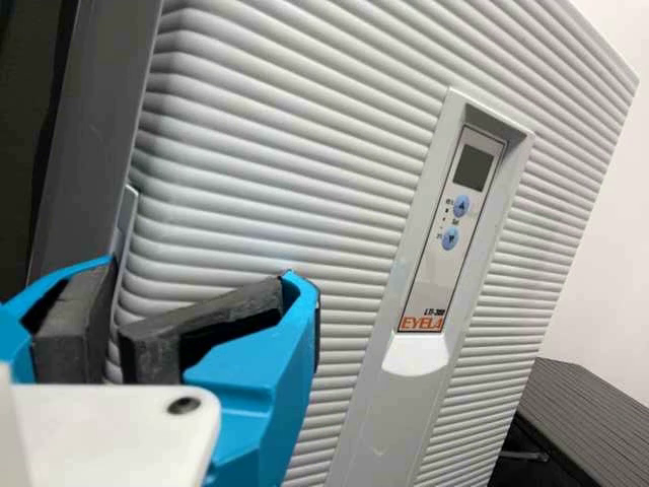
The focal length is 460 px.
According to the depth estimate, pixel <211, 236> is 174 millimetres from the camera.
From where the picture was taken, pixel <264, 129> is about 172 millimetres away.
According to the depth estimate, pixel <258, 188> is 177 millimetres from the camera.
